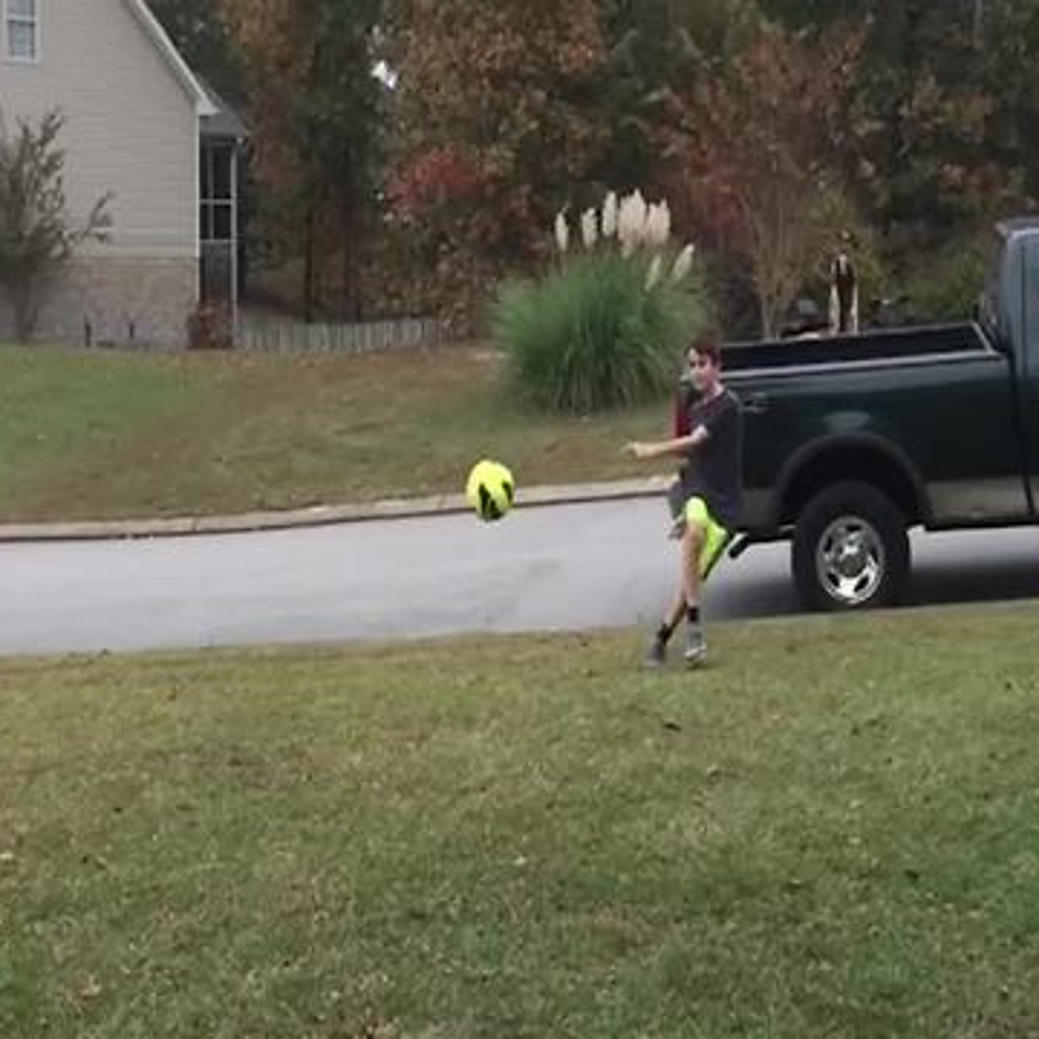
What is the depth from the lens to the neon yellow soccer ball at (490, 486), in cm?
1035.9
